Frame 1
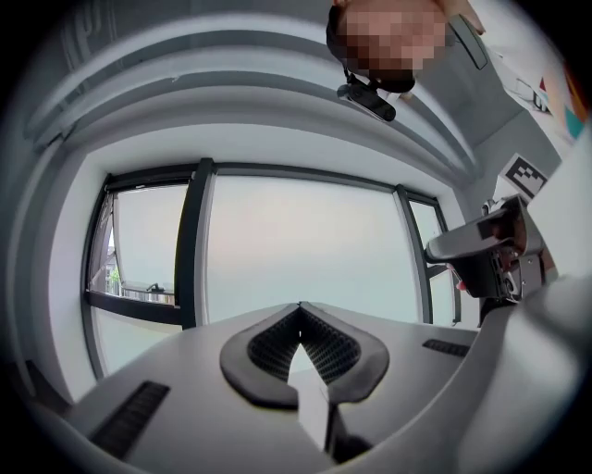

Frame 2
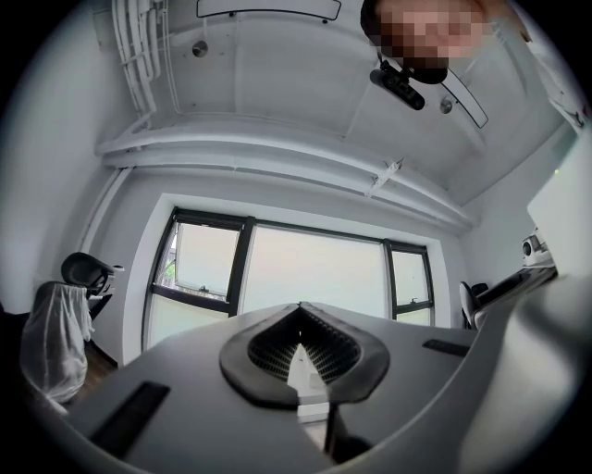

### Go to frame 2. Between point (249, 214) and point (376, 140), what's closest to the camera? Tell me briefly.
point (249, 214)

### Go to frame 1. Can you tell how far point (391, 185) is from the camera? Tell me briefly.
Roughly 116.0 cm from the viewpoint.

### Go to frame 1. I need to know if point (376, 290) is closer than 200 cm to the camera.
yep

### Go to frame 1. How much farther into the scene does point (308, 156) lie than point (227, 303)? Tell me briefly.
About 20.1 cm.

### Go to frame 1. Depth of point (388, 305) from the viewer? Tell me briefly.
Around 84.7 cm.

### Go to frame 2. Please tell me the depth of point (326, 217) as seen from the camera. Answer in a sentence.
The camera is 129.3 cm from point (326, 217).

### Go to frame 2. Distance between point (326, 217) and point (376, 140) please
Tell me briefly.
approx 166.9 cm

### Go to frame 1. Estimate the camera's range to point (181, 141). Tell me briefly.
Somewhere near 55.2 cm.

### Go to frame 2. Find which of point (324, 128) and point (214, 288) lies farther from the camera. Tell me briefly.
Point (324, 128), I'd say.

